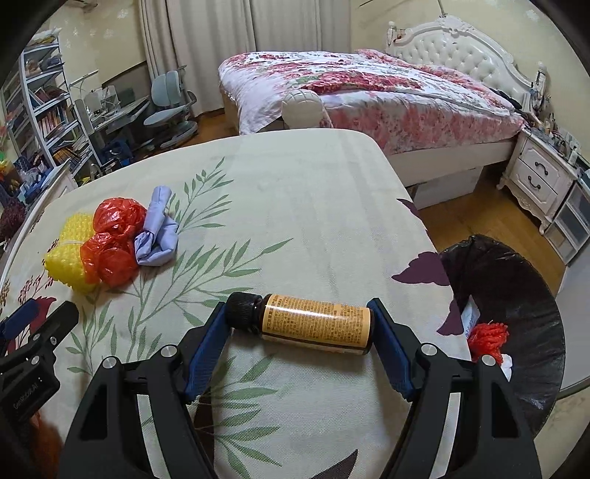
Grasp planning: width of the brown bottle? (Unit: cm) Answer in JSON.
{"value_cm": 2.2}
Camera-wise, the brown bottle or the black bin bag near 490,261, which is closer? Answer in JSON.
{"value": "brown bottle"}
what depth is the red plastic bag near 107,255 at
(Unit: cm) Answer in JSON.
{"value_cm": 11.7}
